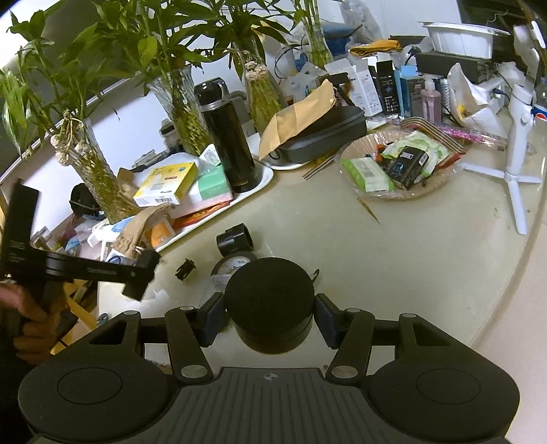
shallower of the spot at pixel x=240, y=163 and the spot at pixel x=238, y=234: The spot at pixel x=238, y=234.
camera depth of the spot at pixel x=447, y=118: 48.8 cm.
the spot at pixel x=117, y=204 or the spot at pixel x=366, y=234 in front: The spot at pixel x=366, y=234.
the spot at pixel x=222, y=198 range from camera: 49.6 cm.
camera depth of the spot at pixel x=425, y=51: 52.1 cm.
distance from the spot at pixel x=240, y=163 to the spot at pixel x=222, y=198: 7.9 cm.
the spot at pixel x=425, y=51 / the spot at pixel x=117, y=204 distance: 97.9 cm.
